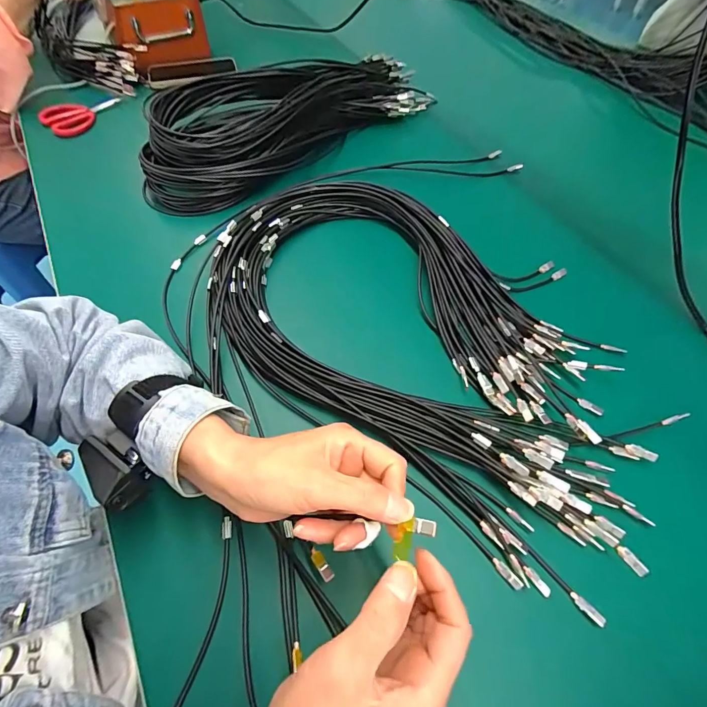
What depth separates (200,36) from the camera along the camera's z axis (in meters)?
0.749

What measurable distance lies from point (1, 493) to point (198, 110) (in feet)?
1.949

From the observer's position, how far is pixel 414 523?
21.4 cm

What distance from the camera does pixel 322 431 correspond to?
244 millimetres

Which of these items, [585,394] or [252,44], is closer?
[585,394]

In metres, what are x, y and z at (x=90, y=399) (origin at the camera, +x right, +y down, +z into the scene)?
(-0.200, 0.035, 0.285)

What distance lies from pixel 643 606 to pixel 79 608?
0.406m

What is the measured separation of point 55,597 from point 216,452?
134 millimetres

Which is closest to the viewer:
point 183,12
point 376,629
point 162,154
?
point 376,629

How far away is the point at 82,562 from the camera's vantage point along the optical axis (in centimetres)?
26.4

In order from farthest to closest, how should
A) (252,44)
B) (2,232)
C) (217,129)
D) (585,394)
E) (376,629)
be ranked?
(252,44) → (2,232) → (217,129) → (585,394) → (376,629)

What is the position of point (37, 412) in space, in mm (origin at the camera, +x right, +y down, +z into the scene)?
(-236, 44, 279)

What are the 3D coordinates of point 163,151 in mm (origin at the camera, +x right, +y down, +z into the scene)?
(-267, -285, 528)

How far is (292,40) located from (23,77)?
560 millimetres

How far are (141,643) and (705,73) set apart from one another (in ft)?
3.743

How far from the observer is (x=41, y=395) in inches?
10.80

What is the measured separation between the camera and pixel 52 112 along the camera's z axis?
2.079 feet

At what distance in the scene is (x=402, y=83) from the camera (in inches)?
27.78

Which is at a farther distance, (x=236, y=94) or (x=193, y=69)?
(x=193, y=69)

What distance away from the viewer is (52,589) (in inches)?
9.12

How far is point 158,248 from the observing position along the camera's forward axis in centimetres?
80.8

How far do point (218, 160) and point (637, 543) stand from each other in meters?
0.636

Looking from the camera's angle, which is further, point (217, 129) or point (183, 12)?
point (183, 12)
